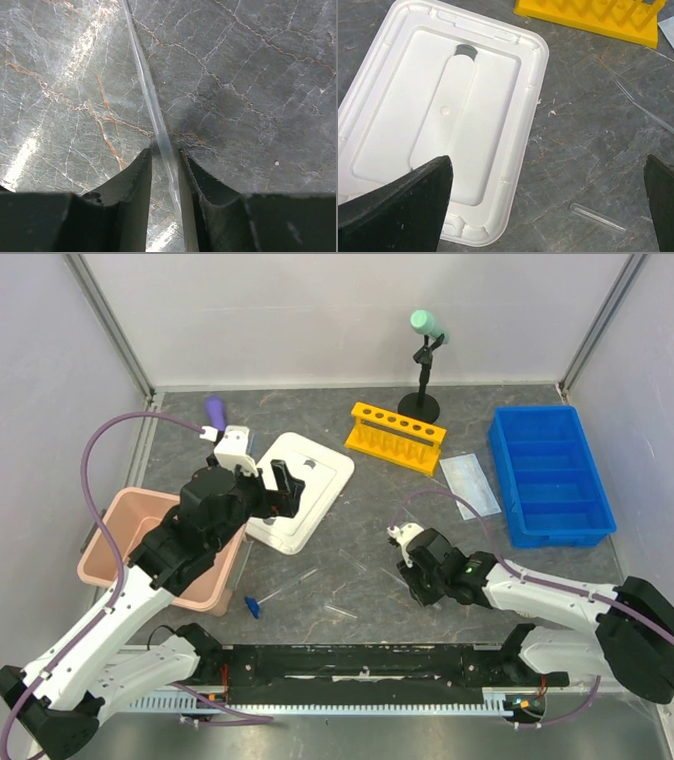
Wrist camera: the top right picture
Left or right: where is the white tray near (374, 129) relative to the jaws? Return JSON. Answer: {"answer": "left"}
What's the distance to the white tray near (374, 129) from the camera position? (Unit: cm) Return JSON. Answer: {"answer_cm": 39}
